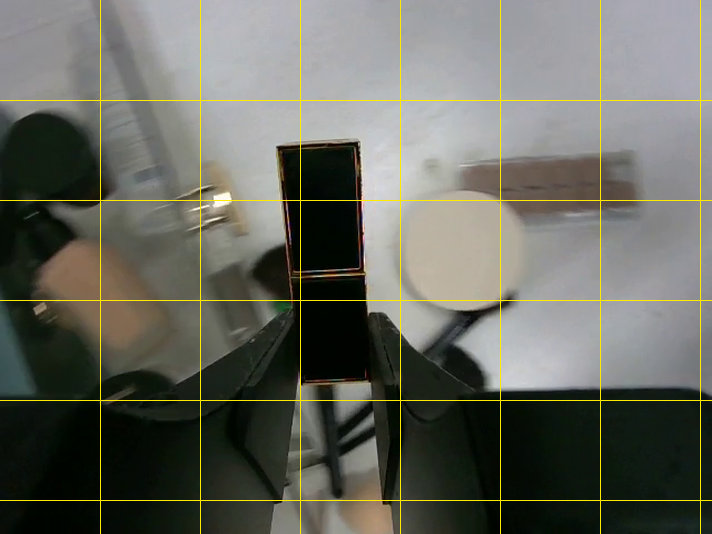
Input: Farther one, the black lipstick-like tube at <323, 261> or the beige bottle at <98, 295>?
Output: beige bottle
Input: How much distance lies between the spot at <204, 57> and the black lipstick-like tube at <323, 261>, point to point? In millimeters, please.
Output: 292
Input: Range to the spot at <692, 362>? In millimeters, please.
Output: 322
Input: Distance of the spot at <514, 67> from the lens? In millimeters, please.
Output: 336
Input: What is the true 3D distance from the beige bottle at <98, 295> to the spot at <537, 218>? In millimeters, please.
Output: 289
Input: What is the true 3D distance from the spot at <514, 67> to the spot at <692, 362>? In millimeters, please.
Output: 261
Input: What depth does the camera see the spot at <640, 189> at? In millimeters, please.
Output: 329
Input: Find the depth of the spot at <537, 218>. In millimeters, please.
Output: 322
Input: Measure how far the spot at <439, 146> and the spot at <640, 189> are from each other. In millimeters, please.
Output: 156
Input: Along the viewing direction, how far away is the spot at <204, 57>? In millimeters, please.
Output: 340
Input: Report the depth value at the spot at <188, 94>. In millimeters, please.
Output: 338
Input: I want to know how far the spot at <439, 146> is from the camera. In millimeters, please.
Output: 334
